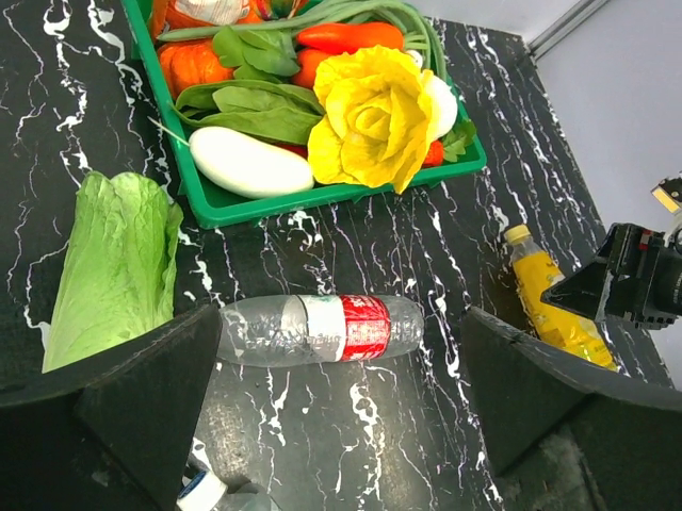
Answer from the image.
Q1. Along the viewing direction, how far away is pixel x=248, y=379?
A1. Around 37.3cm

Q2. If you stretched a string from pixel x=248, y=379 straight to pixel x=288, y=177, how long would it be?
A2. Around 18.8cm

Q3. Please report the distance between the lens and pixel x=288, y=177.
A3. Around 38.5cm

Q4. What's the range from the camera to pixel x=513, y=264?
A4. Around 56.8cm

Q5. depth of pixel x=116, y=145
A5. Around 38.0cm

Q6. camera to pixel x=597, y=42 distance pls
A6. Around 75.1cm

